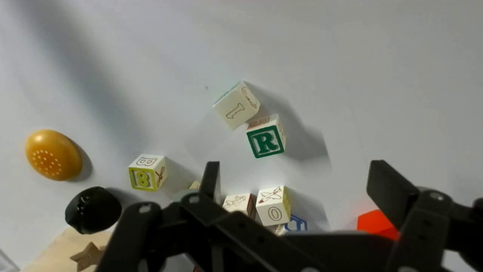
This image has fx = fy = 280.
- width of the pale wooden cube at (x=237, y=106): 0.037 m
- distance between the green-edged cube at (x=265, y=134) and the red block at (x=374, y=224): 0.154 m
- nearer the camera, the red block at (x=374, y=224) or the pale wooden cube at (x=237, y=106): The pale wooden cube
